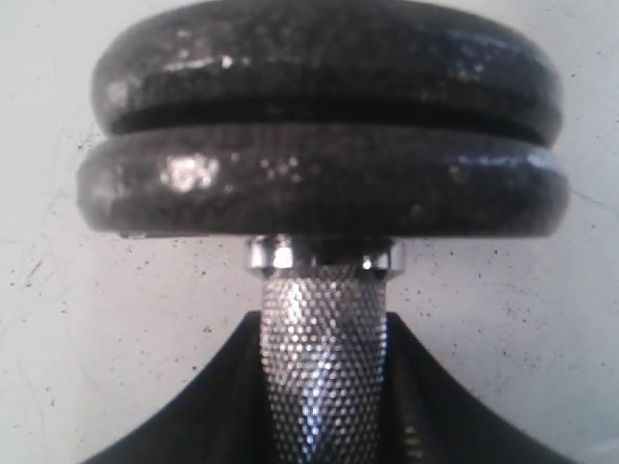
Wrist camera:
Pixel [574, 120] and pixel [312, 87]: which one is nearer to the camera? pixel [312, 87]
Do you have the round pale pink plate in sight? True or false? False.
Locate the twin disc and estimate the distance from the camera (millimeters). [327, 187], 59 mm
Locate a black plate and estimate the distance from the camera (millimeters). [327, 64], 60 mm
